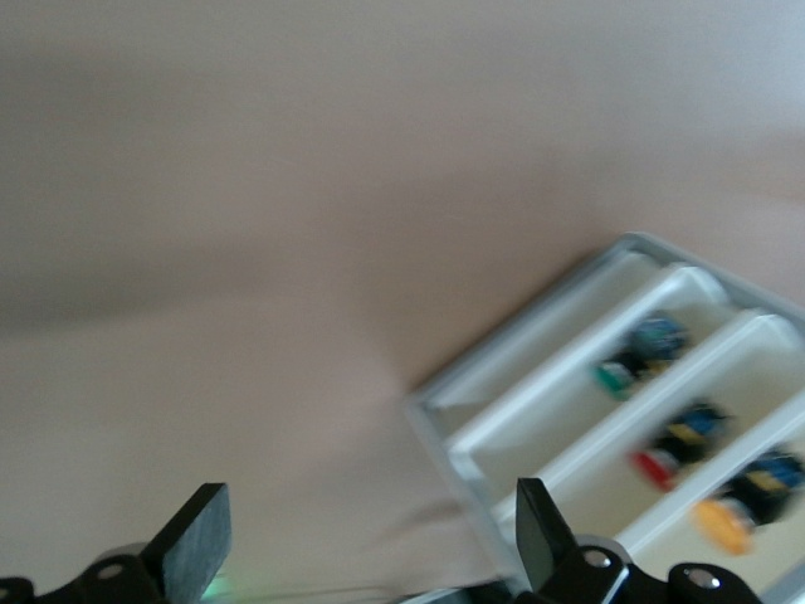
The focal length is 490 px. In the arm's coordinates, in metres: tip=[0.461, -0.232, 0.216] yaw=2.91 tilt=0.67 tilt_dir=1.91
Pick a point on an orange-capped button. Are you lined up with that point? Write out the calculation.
Orange-capped button: pixel (725, 519)
Where the gripper would land if lowered straight down: (258, 219)
Error right in the picture ≈ 0.260 m
Error up in the picture ≈ -0.192 m
Picture right, in the arm's axes = (cos(yaw), sin(yaw)) = (cos(2.91), sin(2.91)) = (-0.973, 0.230)
Picture up, in the arm's axes = (-sin(yaw), cos(yaw)) = (-0.230, -0.973)
Move = error right * picture right + error up * picture up = 0.260 * (-0.973, 0.230) + (-0.192) * (-0.230, -0.973) = (-0.209, 0.247) m
New position = tip + move = (0.461, -0.232) + (-0.209, 0.247) = (0.252, 0.015) m
Distance to move = sqrt((-0.209)^2 + 0.247^2) = 0.324 m
Lined up (within 0.02 m)? 0.324 >= 0.02, so no
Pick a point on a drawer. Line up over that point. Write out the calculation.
Drawer: pixel (654, 530)
Where the gripper would land if lowered straight down: (258, 219)
Error right in the picture ≈ 0.183 m
Error up in the picture ≈ -0.158 m
Picture right, in the arm's axes = (cos(yaw), sin(yaw)) = (cos(2.91), sin(2.91)) = (-0.973, 0.230)
Picture up, in the arm's axes = (-sin(yaw), cos(yaw)) = (-0.230, -0.973)
Move = error right * picture right + error up * picture up = 0.183 * (-0.973, 0.230) + (-0.158) * (-0.230, -0.973) = (-0.142, 0.196) m
New position = tip + move = (0.461, -0.232) + (-0.142, 0.196) = (0.319, -0.036) m
Distance to move = sqrt((-0.142)^2 + 0.196^2) = 0.242 m
Lined up before the move (within 0.02 m)? 0.242 >= 0.02, so no
